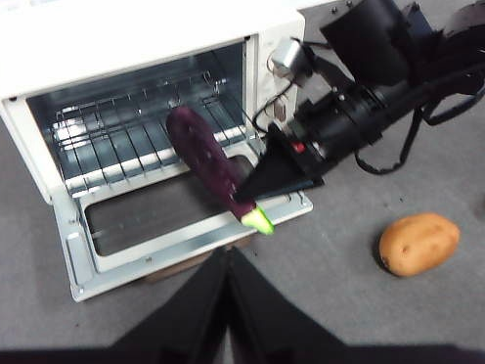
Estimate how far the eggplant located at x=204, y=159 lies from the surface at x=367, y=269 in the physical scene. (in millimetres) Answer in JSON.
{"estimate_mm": 233}
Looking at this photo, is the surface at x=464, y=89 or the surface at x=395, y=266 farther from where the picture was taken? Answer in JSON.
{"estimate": "surface at x=395, y=266"}
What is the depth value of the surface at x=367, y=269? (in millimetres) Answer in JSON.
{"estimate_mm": 538}
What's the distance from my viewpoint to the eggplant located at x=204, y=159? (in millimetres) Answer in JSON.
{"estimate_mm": 504}
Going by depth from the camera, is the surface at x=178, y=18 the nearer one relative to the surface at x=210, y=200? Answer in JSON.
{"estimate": true}
